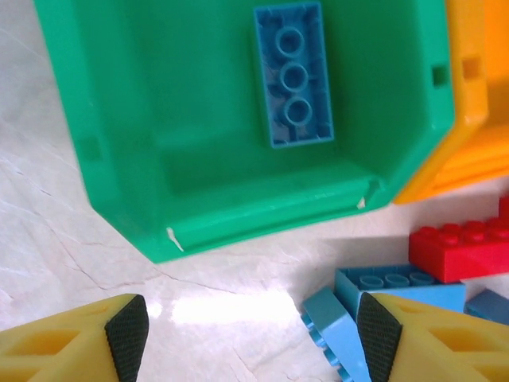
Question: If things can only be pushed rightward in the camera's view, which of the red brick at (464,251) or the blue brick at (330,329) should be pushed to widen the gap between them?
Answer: The red brick.

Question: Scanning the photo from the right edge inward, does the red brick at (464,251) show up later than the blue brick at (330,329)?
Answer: No.

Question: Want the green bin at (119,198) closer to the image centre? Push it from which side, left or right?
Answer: Left.

